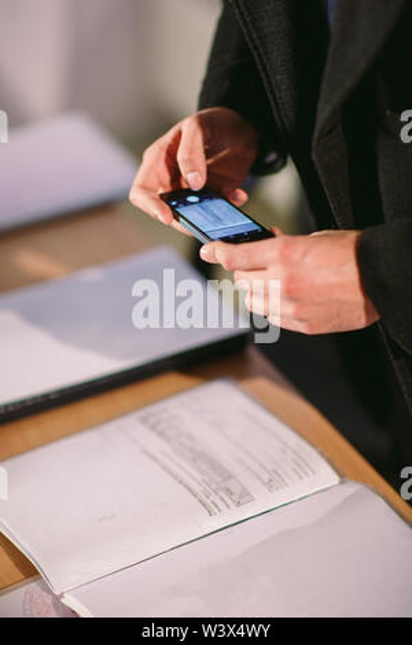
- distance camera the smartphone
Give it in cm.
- 115.7 cm.
